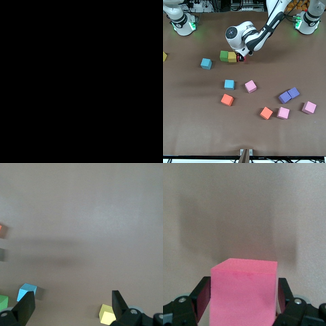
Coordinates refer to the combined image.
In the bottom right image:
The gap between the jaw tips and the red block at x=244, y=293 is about 0.9 in.
